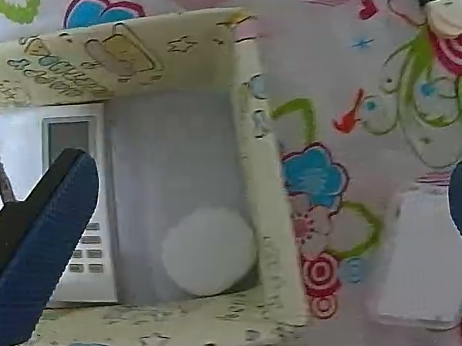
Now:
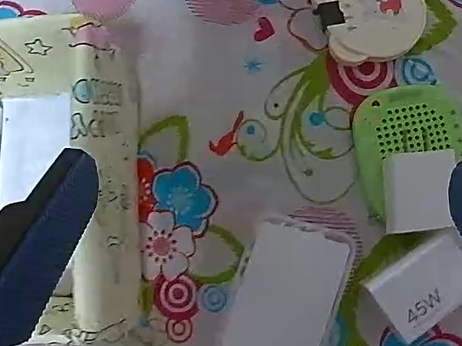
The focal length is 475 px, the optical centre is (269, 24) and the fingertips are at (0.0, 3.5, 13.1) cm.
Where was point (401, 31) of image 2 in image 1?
out of view
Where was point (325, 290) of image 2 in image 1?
[456, 246]
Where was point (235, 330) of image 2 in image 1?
[390, 296]
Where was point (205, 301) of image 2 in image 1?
[347, 275]
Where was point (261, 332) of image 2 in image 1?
[413, 294]
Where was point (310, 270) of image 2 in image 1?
[443, 230]
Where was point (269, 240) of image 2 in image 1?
[411, 206]
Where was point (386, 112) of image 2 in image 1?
out of view
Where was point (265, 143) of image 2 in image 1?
[386, 117]
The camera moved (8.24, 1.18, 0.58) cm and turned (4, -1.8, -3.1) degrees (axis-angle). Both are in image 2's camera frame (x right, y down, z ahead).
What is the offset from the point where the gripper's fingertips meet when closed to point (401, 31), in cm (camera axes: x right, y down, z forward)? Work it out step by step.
In image 1: out of view, so can't triangulate
Depth ≈ 31.0 cm
Right of the camera ≈ 8.8 cm
Down from the camera ≈ 0.5 cm
From the fingertips = (right, down, depth) - fingertips = (8.8, 0.5, 31.0) - (0.0, 3.5, 13.1) = (8.8, -3.0, 17.9) cm
Between the fingers? no
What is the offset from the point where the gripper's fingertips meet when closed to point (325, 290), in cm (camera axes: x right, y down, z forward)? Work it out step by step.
In image 1: (456, 246)
Lens distortion: too large to triangulate
Depth ≈ 21.7 cm
Right of the camera ≈ 2.9 cm
Down from the camera ≈ 13.8 cm
From the fingertips = (right, down, depth) - fingertips = (2.9, 13.8, 21.7) - (0.0, 3.5, 13.1) = (2.9, 10.3, 8.6) cm
Between the fingers? no
